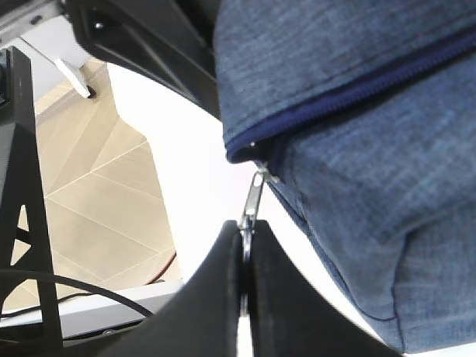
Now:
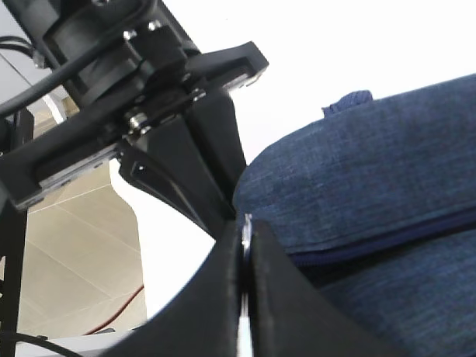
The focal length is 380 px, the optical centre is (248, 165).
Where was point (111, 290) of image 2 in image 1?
[157, 246]
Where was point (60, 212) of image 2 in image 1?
[97, 179]
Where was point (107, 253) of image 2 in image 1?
[147, 211]
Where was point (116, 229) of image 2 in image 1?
[152, 188]
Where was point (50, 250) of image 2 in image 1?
[94, 215]
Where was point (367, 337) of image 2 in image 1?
on the gripper
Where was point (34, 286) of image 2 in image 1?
[85, 251]
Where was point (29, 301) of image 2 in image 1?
[83, 265]
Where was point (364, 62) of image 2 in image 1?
out of view
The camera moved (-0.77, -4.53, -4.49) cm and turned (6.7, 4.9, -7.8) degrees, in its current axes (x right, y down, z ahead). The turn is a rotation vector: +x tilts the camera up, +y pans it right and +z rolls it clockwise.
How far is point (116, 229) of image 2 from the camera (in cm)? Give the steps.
Same point in image 1: (152, 188)
Lens distortion: small
With the camera's turn undone = (152, 188) rotated by (-6.7, -4.9, 7.8) degrees = (110, 218)
Shift in y = 218 - 229 = -11 px
Pixels from centre = 218 - 165 = 53 px
Depth = (focal length × move down - pixels from centre × move ahead) / shift = (380 × (-4.53) - 53 × (-4.49)) / (-11) = (-1721.4 - (-237.97)) / (-11) = -1483.43 / (-11) = 134.9 cm
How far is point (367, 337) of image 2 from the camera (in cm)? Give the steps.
Same point in image 1: it moves with the camera, so can't triangulate
Depth by eye ≈ 6.3 cm
